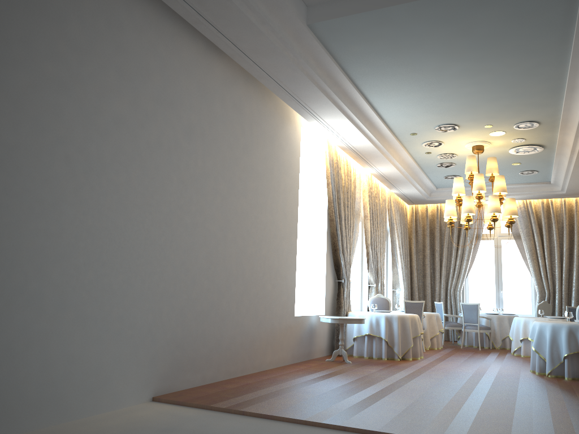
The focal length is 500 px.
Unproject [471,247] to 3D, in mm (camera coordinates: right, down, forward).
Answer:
(5302, 896, 14579)

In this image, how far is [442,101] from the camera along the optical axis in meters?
8.17

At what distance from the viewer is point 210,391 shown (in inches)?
221

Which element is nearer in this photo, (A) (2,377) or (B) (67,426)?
(A) (2,377)

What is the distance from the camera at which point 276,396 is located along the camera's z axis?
5429 mm

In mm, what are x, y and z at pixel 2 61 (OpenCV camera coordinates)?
(-2177, -1178, 3805)

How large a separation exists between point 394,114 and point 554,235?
7697mm

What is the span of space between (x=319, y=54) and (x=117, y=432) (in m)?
5.02

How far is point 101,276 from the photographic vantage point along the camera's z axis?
4.61 metres

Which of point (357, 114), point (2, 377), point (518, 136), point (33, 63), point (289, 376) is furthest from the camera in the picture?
point (518, 136)

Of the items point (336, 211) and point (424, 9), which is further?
point (336, 211)

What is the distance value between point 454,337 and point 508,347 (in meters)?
2.08

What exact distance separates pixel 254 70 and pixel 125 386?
4212 mm

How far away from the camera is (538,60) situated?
6690mm

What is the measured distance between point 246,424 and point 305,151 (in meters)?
6.75

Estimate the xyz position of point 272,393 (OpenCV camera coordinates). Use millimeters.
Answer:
(-193, 1976, 5608)

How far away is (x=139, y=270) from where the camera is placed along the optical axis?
5.07m

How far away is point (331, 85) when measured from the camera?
7399 millimetres

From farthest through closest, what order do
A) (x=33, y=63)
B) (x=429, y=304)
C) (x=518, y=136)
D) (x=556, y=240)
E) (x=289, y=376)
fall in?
(x=429, y=304) > (x=556, y=240) > (x=518, y=136) > (x=289, y=376) > (x=33, y=63)

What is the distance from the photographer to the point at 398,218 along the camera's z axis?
561 inches

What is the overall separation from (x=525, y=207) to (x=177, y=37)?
1179 centimetres

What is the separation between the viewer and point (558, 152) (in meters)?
10.5

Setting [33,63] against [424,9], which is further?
[424,9]
